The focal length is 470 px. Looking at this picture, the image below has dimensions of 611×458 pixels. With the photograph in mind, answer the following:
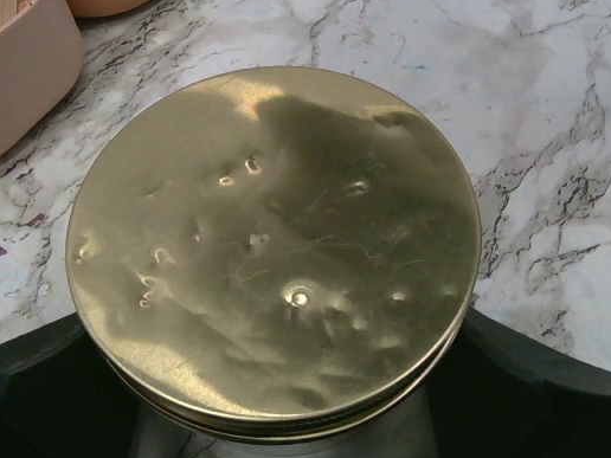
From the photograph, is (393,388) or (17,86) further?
(17,86)

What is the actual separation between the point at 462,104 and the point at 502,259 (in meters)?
0.072

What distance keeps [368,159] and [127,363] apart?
6.1 centimetres

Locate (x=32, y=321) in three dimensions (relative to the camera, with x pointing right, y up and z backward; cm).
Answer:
(-8.9, -3.0, -15.0)

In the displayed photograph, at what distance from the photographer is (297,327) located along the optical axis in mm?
81

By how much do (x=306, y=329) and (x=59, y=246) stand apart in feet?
0.394

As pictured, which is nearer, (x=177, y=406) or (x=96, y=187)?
(x=177, y=406)

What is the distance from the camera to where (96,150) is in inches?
7.19

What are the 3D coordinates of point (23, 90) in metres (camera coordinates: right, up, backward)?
(-0.103, 0.050, -0.167)

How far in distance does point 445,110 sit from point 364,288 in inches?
5.28

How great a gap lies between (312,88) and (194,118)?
28 millimetres

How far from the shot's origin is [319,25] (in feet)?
0.716

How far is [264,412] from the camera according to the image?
74 millimetres

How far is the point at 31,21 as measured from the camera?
0.522ft

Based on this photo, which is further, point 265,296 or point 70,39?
point 70,39

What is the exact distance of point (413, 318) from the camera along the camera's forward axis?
0.266 feet

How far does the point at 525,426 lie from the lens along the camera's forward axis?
0.072 metres

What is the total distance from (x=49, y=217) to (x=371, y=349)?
140 mm

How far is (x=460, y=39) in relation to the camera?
21.4 centimetres

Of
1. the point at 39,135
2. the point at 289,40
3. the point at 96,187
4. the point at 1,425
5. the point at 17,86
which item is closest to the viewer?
the point at 1,425

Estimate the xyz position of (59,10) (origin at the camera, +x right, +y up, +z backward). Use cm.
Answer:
(-9.2, 8.2, -17.3)

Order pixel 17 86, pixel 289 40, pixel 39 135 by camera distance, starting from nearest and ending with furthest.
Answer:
1. pixel 17 86
2. pixel 39 135
3. pixel 289 40

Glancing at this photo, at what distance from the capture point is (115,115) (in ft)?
0.627
